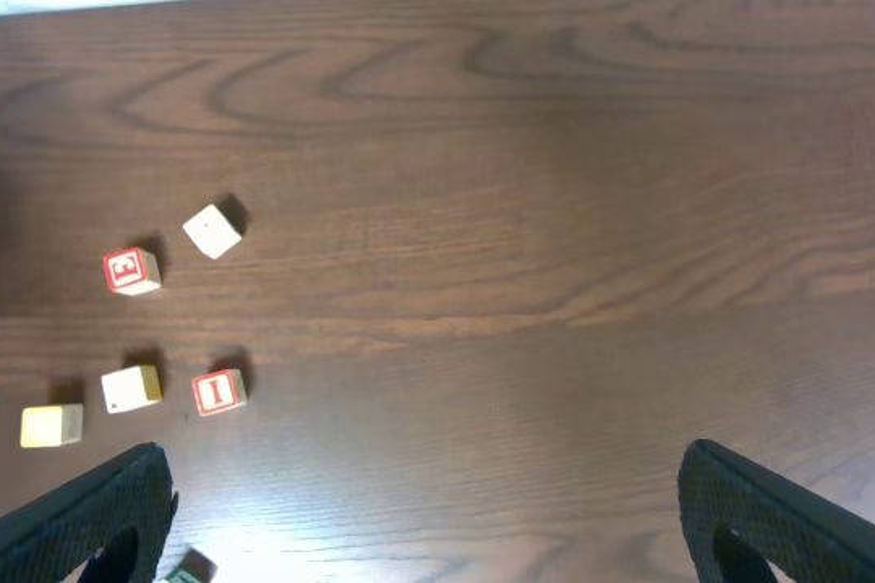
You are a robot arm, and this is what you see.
Please estimate how far the red-marked cube at (219,391) lies ahead of the gripper tips along its pointing axis. Tell me briefly.
Roughly 27.1 cm.
Should the end effector go left or right so it's aligned with the red-marked cube at (219,391)? Answer in a sentence.
For the red-marked cube at (219,391), it's left.
